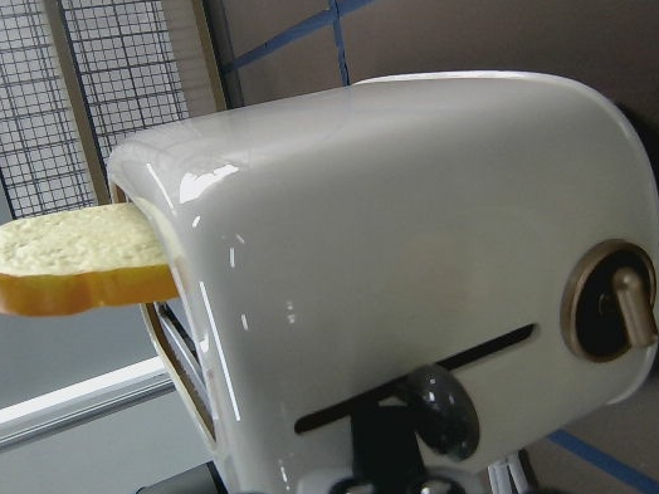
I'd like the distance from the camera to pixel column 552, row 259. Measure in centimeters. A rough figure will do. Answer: 17 cm, roughly.
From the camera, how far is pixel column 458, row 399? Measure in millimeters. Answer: The depth is 150 mm.
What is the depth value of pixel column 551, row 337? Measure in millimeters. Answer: The camera is 175 mm from pixel column 551, row 337.
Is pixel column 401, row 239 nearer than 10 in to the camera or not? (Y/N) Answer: Y
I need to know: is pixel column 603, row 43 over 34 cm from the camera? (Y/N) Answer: N
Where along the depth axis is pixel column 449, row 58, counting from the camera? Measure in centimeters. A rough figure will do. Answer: About 29 cm from the camera.
